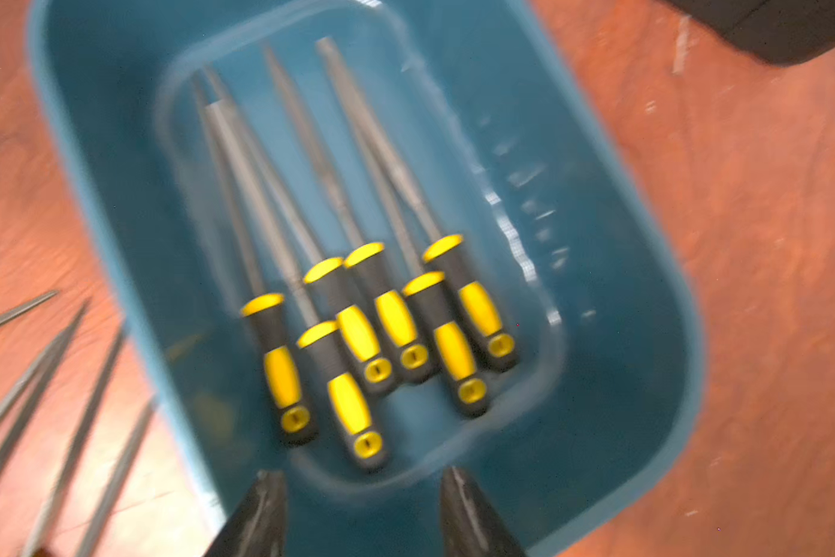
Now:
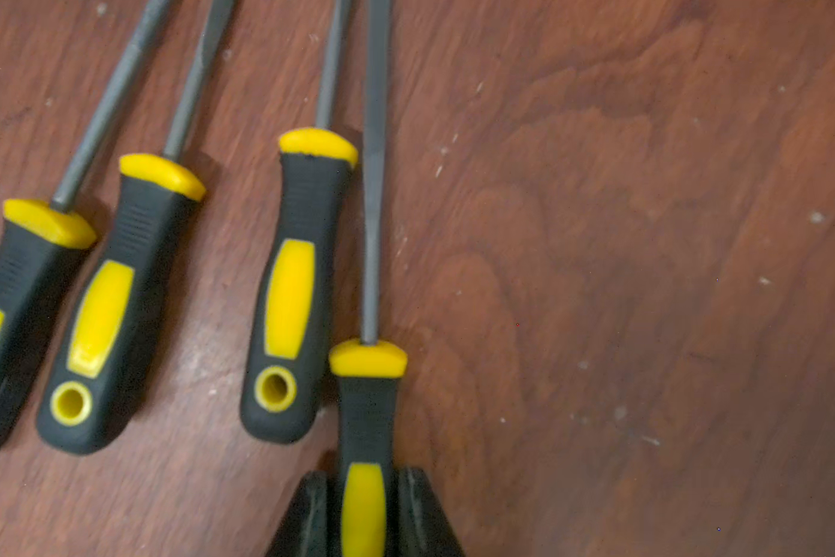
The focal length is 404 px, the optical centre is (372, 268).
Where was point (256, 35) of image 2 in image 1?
out of view
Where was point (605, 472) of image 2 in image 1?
out of view
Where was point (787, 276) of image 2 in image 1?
out of view
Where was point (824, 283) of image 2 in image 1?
out of view
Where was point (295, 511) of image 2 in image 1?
on the gripper
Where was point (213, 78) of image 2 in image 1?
out of view
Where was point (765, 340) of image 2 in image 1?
out of view
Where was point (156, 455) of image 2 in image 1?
out of view
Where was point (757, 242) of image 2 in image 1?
out of view
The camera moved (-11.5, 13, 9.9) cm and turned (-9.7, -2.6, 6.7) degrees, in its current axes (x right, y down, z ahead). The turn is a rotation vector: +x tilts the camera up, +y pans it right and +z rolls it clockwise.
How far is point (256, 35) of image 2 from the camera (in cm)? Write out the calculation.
Same point in image 1: out of view, so can't triangulate
Depth by eye ~ 9.4 cm
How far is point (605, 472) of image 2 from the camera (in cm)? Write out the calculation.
Same point in image 1: out of view, so can't triangulate
Depth by eye ~ 9.7 cm
